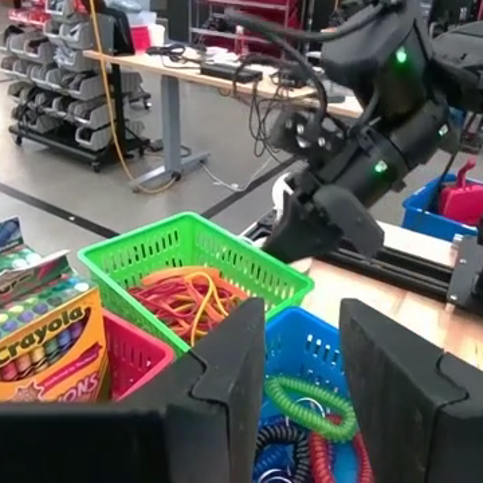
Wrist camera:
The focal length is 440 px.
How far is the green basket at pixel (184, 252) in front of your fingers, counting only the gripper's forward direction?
The forward offset of the green basket at pixel (184, 252) from the gripper's fingertips along the tool axis is 0.263 m.
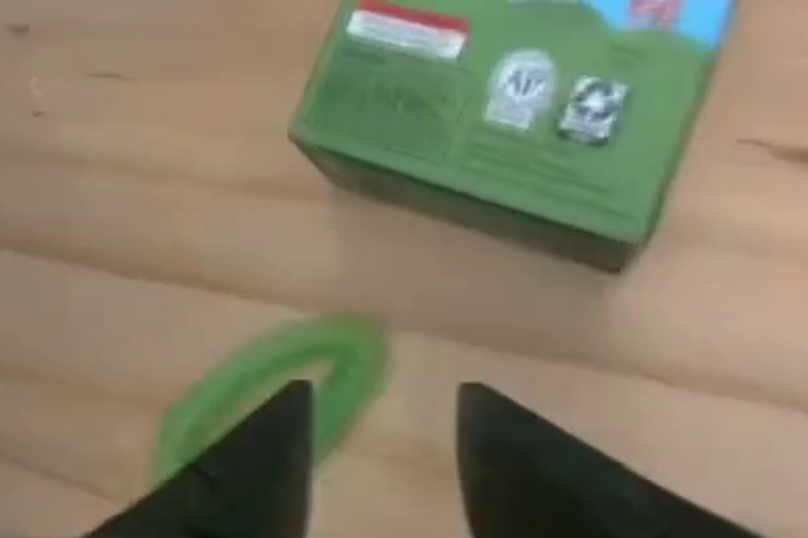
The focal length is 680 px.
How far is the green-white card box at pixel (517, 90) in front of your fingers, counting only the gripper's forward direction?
The forward offset of the green-white card box at pixel (517, 90) from the gripper's fingertips along the tool axis is 0.038 m.
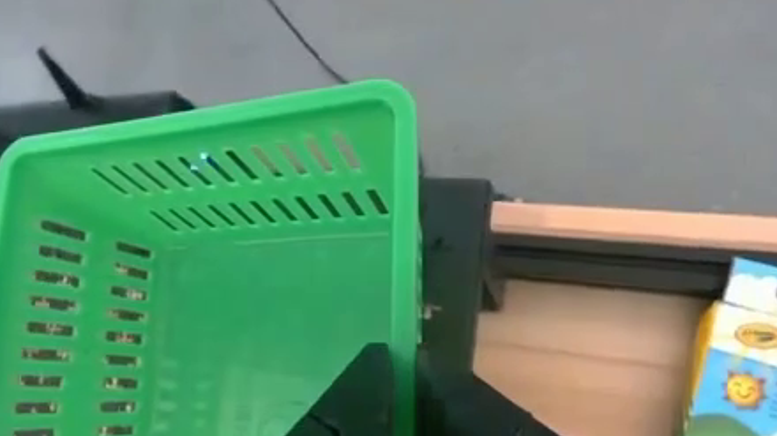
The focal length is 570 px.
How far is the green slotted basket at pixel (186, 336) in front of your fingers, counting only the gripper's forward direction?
The forward offset of the green slotted basket at pixel (186, 336) from the gripper's fingertips along the tool axis is 0.064 m.
